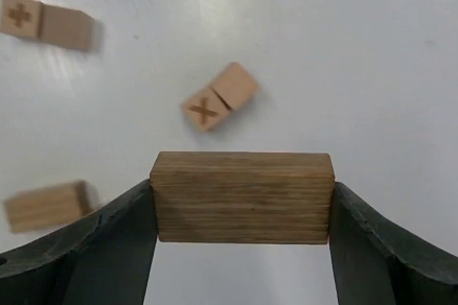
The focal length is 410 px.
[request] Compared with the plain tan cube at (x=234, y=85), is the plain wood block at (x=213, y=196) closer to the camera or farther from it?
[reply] closer
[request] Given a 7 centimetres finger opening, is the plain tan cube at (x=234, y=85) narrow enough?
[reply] yes
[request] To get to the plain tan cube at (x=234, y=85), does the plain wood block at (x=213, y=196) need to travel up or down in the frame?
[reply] up
